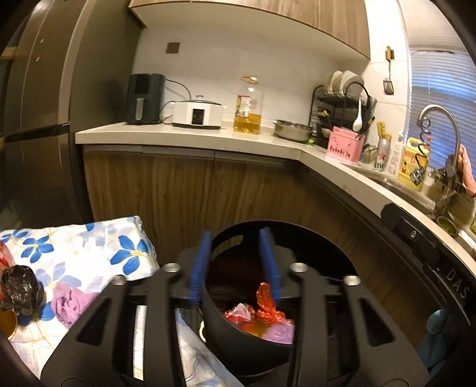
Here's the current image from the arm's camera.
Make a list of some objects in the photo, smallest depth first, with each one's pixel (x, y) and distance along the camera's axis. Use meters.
- red plastic bag: [268, 313], 0.332 m
- pink utensil box: [344, 145], 0.643 m
- black air fryer: [144, 99], 0.800 m
- white slow cooker: [197, 112], 0.815 m
- plastic oil bottle: [247, 119], 0.953 m
- metal pot: [289, 130], 1.000 m
- black dish rack: [341, 107], 1.021 m

